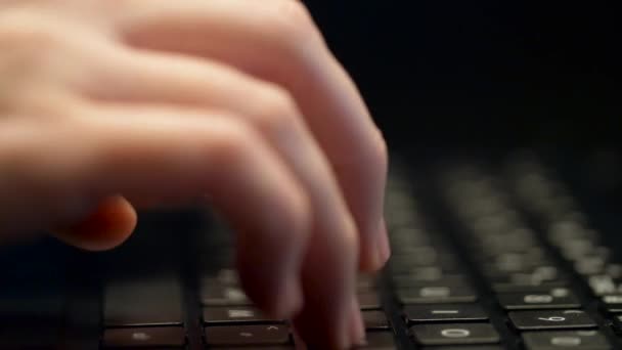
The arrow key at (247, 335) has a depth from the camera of 10.0 inches.
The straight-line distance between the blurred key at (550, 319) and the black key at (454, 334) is 0.8 inches.
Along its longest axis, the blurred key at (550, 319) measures 0.6 inches.
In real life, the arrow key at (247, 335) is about 0.6 inches long.
